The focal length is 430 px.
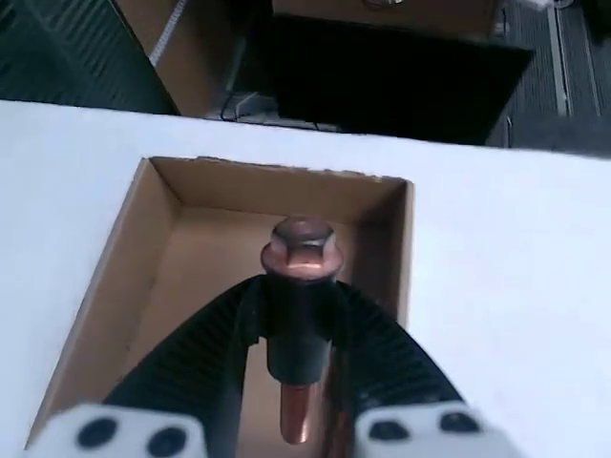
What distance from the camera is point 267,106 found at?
131.1cm

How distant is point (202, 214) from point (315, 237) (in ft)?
0.640

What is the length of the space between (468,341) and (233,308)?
0.559 ft

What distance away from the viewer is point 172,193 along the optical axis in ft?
0.916

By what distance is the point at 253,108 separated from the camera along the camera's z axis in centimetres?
131.2

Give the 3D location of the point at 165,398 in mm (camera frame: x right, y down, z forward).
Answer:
(-28, 31, 80)

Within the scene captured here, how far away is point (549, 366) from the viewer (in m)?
0.229

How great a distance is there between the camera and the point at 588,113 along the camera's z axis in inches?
46.70

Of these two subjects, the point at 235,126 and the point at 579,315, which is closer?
the point at 579,315

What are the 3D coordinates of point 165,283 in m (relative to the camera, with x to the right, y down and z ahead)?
(-0.092, 0.034, 0.267)

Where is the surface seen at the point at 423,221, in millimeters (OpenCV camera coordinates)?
(69, -5, 274)

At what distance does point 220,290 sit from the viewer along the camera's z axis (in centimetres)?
26.3

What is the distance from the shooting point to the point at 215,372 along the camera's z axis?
0.289 feet

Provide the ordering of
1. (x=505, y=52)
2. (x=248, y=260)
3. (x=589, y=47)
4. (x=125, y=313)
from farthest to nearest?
1. (x=589, y=47)
2. (x=505, y=52)
3. (x=248, y=260)
4. (x=125, y=313)

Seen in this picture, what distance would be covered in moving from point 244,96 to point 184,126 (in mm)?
1073

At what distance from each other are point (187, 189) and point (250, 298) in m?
0.177

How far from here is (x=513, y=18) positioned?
4.555 feet

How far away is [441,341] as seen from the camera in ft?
0.786

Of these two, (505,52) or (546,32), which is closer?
(505,52)

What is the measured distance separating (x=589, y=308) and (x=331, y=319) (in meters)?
0.195

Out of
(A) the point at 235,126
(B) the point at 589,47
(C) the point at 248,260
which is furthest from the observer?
(B) the point at 589,47

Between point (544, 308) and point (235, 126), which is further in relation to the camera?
point (235, 126)

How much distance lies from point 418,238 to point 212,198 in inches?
5.31
